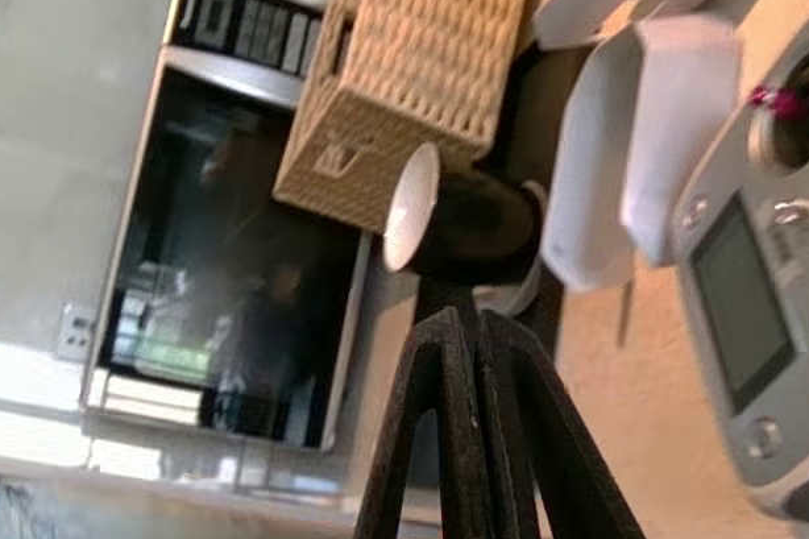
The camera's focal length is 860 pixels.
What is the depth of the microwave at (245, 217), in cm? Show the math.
Real span ≈ 50.7 cm
Edge pixels: (205, 429), (288, 1)
Span in pixels = √((288 - 205)² + (429 - 1)²) = 436 px
Depth = focal length · real span / span in pixels = 860 · 50.7 / 436 = 100.0 cm
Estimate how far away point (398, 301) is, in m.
0.910
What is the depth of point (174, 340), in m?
0.975
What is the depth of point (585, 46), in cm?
63.2
